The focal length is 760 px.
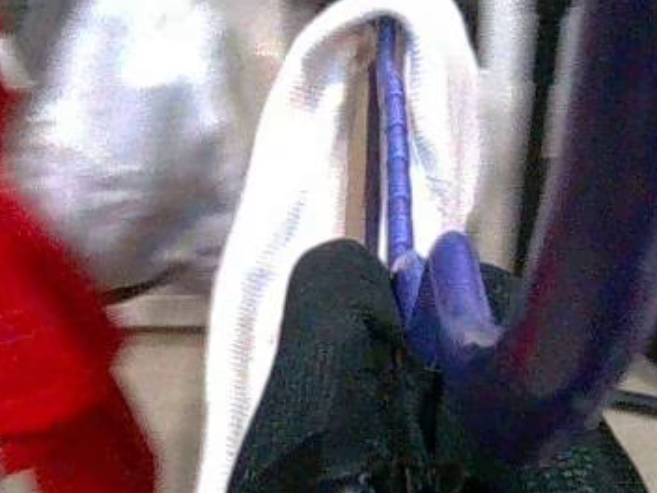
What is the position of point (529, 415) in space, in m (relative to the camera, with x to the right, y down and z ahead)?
(0.016, 0.014, 0.061)

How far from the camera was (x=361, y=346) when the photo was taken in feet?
0.229

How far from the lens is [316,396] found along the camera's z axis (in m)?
0.064

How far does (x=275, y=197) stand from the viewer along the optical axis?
145 millimetres

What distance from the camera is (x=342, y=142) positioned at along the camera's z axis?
0.489 ft

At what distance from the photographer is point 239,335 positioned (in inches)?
5.48

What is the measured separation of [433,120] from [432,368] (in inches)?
2.92

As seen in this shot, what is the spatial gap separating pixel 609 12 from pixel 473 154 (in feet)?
0.273

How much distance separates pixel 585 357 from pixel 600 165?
15mm

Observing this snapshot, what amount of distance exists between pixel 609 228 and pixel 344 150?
0.096 meters

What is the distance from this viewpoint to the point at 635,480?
65 mm

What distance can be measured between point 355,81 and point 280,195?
0.092ft

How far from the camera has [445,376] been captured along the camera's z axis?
68 mm

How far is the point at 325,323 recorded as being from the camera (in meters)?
0.073

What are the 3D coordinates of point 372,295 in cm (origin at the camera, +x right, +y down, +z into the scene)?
(0.5, 0.5, 8.0)

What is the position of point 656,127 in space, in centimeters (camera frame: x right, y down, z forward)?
(2.5, -0.9, 5.6)

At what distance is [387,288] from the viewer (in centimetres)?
8.5
